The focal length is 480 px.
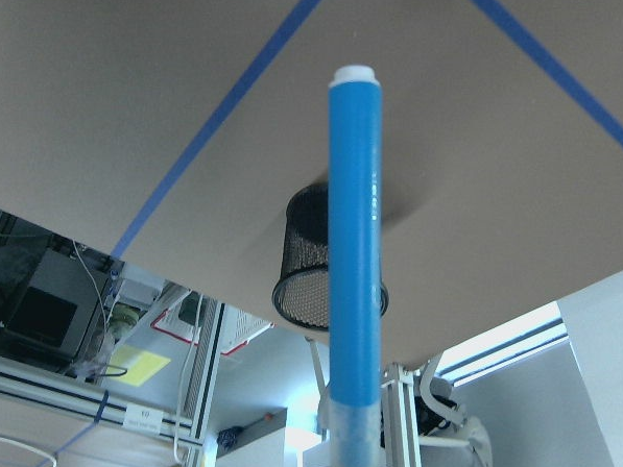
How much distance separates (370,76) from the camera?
0.12 m

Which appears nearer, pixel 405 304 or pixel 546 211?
pixel 546 211

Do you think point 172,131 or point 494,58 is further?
point 172,131

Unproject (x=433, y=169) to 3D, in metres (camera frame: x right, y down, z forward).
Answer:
(0.101, -0.053, 0.400)

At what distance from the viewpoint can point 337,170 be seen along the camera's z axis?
0.405ft

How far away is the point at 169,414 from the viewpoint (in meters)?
1.09

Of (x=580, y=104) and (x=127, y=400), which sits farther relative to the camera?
(x=127, y=400)

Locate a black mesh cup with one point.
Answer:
(308, 260)

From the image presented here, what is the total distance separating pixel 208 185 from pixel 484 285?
0.31 metres

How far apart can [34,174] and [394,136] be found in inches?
12.37

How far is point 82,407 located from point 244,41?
36.20 inches

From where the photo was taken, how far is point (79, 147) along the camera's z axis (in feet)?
1.31

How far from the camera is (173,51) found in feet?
1.09

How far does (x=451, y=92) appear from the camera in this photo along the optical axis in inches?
13.59

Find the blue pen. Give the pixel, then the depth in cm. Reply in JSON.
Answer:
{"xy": [354, 247], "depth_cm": 12.3}

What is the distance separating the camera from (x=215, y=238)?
1.570 ft

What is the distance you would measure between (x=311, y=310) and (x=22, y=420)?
882 mm

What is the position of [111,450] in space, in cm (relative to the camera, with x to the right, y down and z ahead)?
(-46.5, 50.6, 111.4)

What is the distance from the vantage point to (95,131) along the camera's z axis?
1.271 feet
